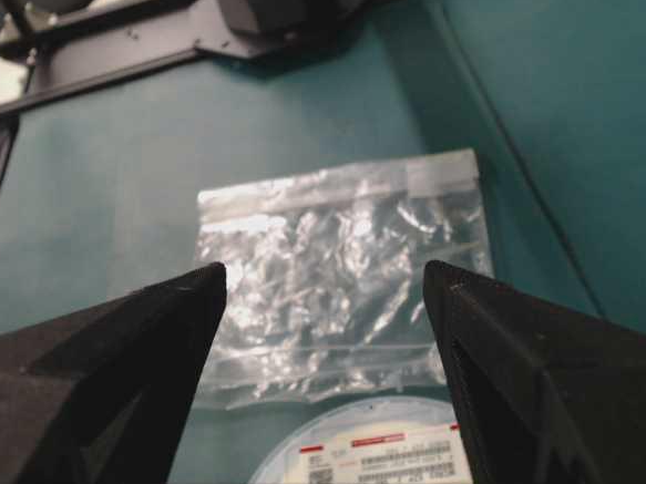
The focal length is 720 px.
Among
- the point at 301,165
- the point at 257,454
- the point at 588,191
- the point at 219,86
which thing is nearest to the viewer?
the point at 257,454

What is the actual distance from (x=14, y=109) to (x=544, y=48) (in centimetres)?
52.2

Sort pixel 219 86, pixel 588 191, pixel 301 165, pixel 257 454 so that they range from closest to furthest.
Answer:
pixel 257 454 → pixel 588 191 → pixel 301 165 → pixel 219 86

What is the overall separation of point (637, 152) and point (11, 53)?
68.7cm

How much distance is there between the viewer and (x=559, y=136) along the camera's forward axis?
1.783 ft

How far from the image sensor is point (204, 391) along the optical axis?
0.458 meters

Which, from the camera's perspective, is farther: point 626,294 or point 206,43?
point 206,43

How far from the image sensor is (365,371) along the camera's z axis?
0.442m

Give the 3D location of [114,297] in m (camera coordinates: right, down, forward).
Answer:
(-0.156, 0.041, 0.536)

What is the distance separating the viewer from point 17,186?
0.661m

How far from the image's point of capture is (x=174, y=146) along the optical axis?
25.40 inches

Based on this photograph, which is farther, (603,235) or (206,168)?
(206,168)

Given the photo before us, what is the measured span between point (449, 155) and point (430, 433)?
23.2 centimetres

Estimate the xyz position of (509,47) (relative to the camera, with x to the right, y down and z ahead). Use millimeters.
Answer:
(162, -170, 632)

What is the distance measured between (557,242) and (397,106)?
7.82 inches

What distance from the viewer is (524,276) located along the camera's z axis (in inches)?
18.28

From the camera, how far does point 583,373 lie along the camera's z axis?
0.273 ft

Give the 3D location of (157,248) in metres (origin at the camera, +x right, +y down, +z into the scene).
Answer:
(-0.129, 0.005, 0.560)

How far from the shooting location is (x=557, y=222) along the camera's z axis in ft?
1.601

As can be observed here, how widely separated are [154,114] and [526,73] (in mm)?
341

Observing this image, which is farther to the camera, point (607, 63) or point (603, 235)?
point (607, 63)

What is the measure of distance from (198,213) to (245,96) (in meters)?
0.150

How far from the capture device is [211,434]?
0.438 meters
